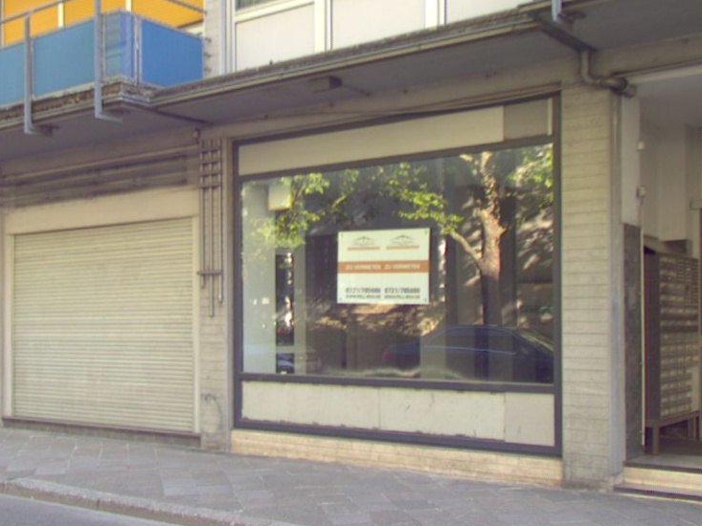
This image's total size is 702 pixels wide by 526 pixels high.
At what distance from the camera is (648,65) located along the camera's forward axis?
8.22 metres

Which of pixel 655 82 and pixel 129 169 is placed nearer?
pixel 655 82

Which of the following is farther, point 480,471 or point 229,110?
point 229,110

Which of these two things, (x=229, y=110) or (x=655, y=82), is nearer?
(x=655, y=82)

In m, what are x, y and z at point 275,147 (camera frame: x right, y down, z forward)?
(-0.81, -1.19, 10.17)

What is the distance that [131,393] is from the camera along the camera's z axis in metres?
11.2

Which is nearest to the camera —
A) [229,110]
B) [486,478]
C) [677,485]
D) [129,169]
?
[677,485]

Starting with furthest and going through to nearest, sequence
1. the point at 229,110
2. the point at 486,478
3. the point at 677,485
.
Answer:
the point at 229,110 > the point at 486,478 > the point at 677,485

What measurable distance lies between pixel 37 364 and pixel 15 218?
6.44 ft

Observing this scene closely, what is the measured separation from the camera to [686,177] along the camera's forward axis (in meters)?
10.2

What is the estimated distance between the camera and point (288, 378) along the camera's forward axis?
9854 millimetres

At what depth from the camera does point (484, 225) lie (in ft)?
51.3

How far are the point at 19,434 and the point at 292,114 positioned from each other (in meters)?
5.55

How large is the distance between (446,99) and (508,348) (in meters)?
8.51

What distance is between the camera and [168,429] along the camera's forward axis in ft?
35.4

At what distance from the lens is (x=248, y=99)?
9589 mm

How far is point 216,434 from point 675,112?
18.2 ft

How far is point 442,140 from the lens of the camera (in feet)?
30.1

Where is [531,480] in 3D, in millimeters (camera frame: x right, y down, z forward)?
(1514, 1832, 8552)

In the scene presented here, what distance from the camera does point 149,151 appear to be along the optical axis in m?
11.0

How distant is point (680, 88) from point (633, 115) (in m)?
0.47

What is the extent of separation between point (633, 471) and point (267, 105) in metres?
4.76

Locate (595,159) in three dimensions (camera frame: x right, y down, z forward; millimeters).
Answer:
(1942, -815, 8343)
